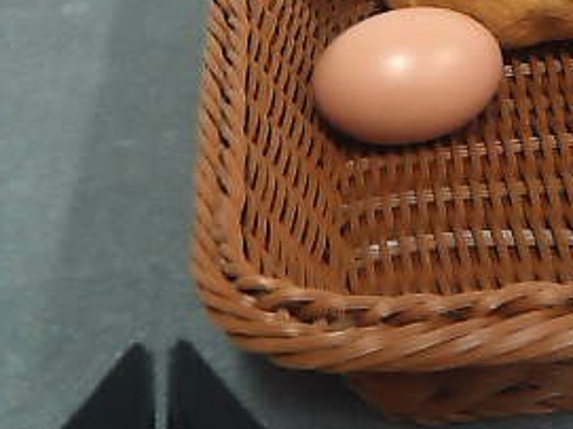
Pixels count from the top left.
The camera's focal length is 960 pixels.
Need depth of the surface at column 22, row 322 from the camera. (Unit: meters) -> 0.299 m or so.
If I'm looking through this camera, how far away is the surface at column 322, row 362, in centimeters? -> 19.6 cm, roughly.
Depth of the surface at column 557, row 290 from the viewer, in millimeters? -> 197 mm from the camera.
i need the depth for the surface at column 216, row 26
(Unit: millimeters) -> It's 303 mm away.
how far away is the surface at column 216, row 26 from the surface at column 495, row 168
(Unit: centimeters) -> approx 9.7 cm
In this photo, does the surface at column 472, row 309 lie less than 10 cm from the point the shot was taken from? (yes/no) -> no
